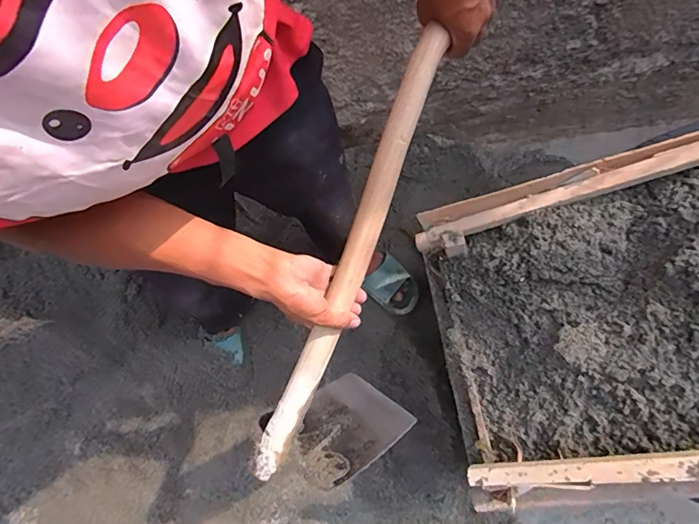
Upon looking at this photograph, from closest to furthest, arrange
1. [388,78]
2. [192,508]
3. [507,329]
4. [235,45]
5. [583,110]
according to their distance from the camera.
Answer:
[235,45] → [507,329] → [388,78] → [192,508] → [583,110]

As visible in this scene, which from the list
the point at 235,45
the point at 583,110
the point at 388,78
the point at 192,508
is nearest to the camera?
the point at 235,45

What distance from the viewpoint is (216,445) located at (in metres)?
1.224

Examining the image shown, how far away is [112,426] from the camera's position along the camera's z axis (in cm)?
121.2

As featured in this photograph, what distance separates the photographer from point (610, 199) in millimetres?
769

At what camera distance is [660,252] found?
27.52 inches

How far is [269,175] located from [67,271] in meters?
0.916

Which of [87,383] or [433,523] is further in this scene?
[87,383]

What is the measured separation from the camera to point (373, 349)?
1237 mm

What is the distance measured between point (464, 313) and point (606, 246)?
281 millimetres

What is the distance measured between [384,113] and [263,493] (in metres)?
1.052

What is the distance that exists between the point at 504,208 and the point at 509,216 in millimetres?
17

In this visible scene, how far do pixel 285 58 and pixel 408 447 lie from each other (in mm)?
993

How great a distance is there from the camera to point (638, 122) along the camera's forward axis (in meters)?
1.370

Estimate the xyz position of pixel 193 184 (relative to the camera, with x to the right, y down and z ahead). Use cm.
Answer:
(-20.3, -10.1, 57.9)

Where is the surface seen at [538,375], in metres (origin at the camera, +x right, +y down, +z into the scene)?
(0.339, 0.204, 0.796)

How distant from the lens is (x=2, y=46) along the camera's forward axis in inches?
7.37

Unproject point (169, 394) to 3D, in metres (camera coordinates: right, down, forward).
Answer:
(-0.494, 0.365, 1.222)

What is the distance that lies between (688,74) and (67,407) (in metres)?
1.871

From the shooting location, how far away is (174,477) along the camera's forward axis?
118.0 centimetres

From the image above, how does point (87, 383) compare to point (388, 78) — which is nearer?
point (388, 78)

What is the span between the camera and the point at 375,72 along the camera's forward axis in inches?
40.05
